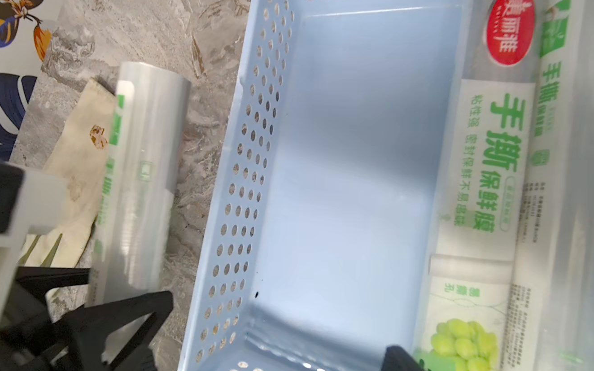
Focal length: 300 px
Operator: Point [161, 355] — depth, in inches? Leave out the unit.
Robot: 12
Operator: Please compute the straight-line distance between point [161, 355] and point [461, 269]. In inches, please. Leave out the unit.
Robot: 11
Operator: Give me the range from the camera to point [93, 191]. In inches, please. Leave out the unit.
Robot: 14
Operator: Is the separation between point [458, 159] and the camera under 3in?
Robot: no
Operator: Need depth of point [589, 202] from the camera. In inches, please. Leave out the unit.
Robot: 7
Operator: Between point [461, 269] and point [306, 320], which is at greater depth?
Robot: point [306, 320]
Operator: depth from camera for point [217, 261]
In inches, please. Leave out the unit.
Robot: 9
